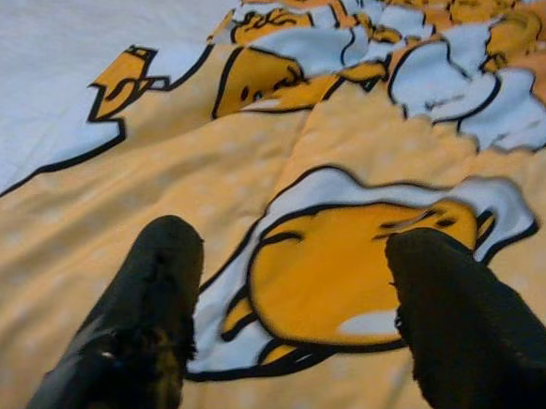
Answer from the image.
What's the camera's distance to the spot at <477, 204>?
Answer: 26.5 centimetres, roughly.
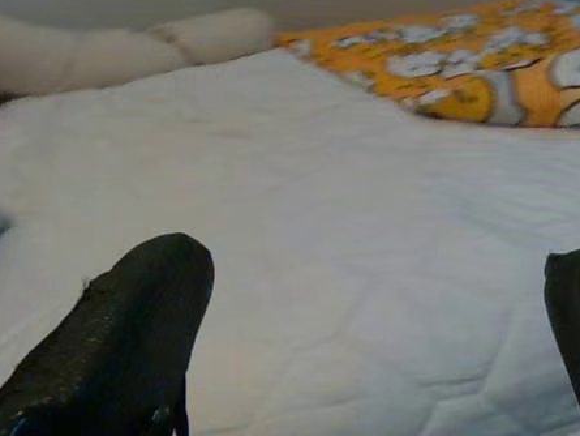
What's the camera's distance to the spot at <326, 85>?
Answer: 102.3 centimetres, roughly.
